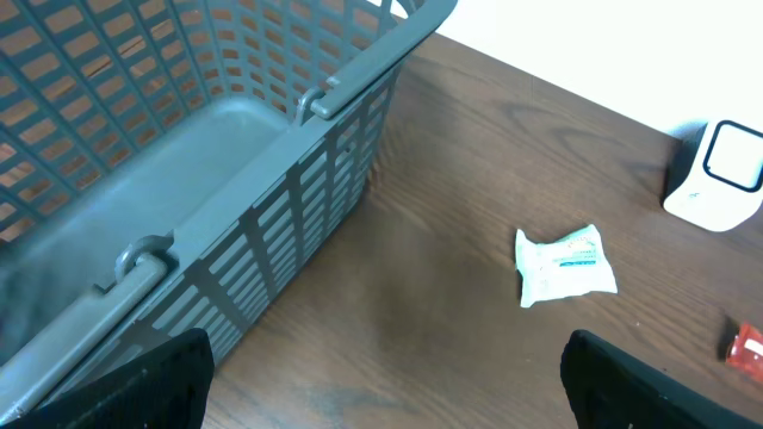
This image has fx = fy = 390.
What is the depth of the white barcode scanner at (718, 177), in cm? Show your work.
True span: about 13.8 cm
Endpoints: (699, 226), (740, 124)
Span in pixels = sqrt((740 - 699)^2 + (226 - 124)^2) = 110 px
Distance = focal length * true span / span in pixels = 390 * 13.8 / 110 = 48.9 cm
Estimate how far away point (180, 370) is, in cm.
8.2
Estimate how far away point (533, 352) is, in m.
0.41
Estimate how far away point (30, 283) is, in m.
0.37
